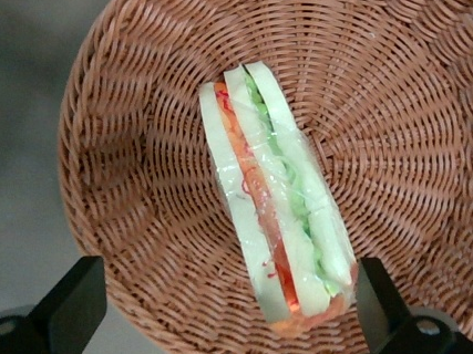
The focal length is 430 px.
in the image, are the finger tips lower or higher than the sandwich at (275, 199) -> The finger tips are lower in the image.
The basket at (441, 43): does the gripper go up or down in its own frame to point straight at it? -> It's up.
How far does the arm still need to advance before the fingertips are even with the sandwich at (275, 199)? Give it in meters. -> 0.051 meters from the fingertips.
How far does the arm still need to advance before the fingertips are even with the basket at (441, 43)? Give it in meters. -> 0.116 meters from the fingertips.
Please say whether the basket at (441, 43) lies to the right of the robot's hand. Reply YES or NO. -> YES
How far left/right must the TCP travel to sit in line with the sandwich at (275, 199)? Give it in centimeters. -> Close to 1.7 centimeters right.
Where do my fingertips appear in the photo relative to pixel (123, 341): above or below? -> In the photo, the fingertips are above pixel (123, 341).
